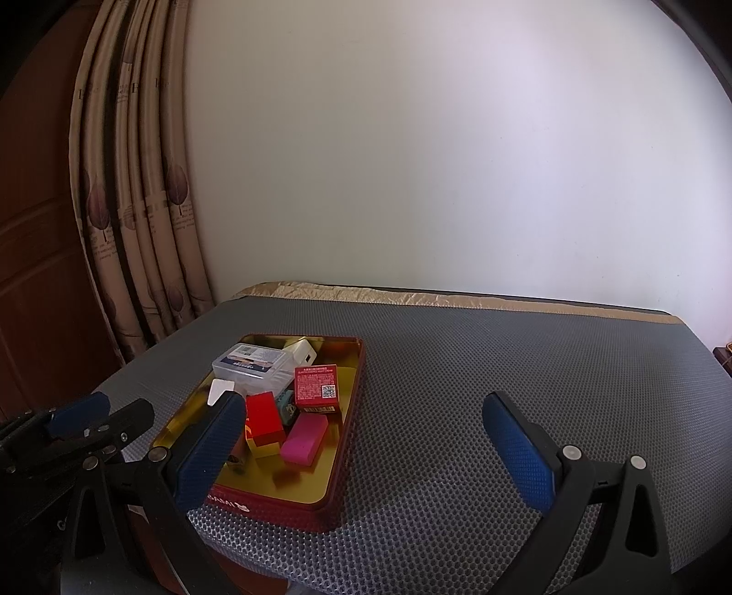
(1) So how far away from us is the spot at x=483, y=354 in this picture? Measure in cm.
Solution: 40
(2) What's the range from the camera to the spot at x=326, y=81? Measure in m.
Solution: 0.51
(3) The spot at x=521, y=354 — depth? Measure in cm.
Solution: 39
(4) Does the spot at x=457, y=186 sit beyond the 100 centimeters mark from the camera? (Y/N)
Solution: N.
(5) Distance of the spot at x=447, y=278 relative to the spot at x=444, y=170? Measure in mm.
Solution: 245
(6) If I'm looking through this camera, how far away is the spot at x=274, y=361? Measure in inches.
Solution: 12
